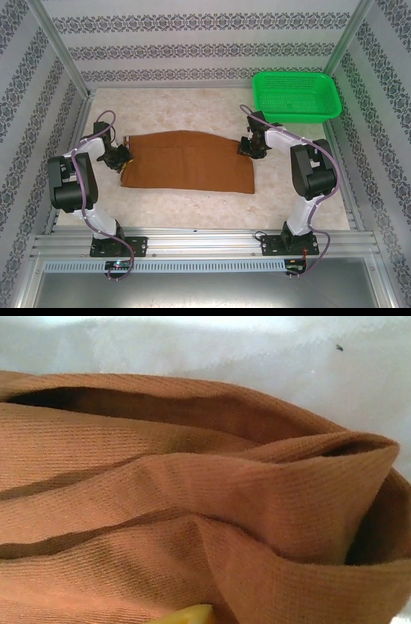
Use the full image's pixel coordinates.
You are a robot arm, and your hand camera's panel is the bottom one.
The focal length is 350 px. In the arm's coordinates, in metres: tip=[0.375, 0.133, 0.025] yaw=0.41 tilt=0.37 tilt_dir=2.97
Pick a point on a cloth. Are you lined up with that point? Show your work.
Cloth: pixel (326, 530)
Spot straight below the gripper: (257, 621)
Offset right in the image ≈ 0.018 m
Offset up in the image ≈ 0.035 m
Image right, in the arm's axes = (cos(yaw), sin(yaw)) = (cos(0.41), sin(0.41)) = (0.917, 0.399)
Image up, in the arm's axes = (-sin(yaw), cos(yaw)) = (-0.399, 0.917)
Move = offset right * image right + offset up * image up = 0.018 * (0.917, 0.399) + 0.035 * (-0.399, 0.917) = (0.003, 0.039) m
Goal = tip + move = (0.375, 0.133) + (0.003, 0.039) = (0.378, 0.172) m
Distance to move = sqrt(0.003^2 + 0.039^2) = 0.039 m
Lined up (within 0.02 m)? 0.039 >= 0.02, so no
